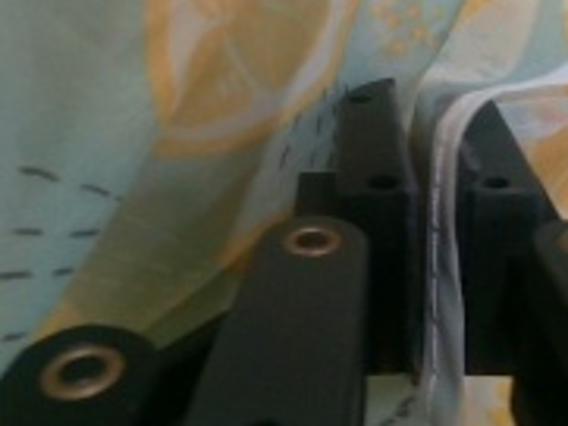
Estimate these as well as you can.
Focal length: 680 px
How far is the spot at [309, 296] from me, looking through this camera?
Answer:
The estimated depth of the spot at [309, 296] from the camera is 2.7 inches.
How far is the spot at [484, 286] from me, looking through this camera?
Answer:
The estimated depth of the spot at [484, 286] from the camera is 3.3 inches.
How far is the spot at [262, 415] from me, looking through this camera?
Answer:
The estimated depth of the spot at [262, 415] from the camera is 2.1 inches.
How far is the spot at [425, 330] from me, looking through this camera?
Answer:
The estimated depth of the spot at [425, 330] from the camera is 3.6 inches.
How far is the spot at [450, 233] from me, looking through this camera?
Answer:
The estimated depth of the spot at [450, 233] from the camera is 3.4 inches.
